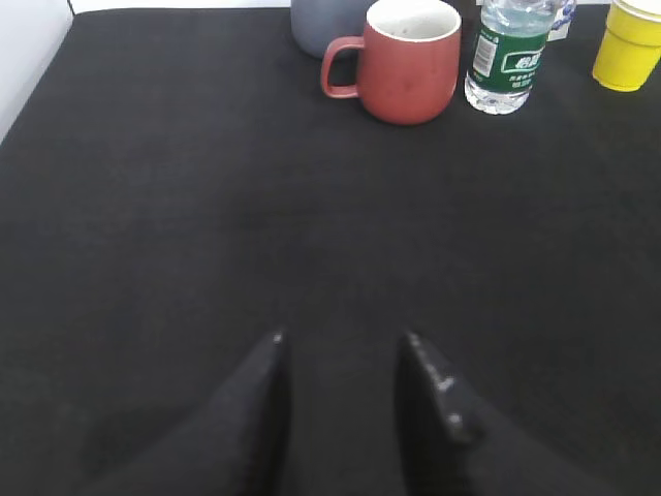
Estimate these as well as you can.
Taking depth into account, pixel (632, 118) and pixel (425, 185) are 21.7 centimeters apart.
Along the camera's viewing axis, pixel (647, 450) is 27.0 centimeters out.
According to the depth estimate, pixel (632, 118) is 46.4 centimeters from the camera.
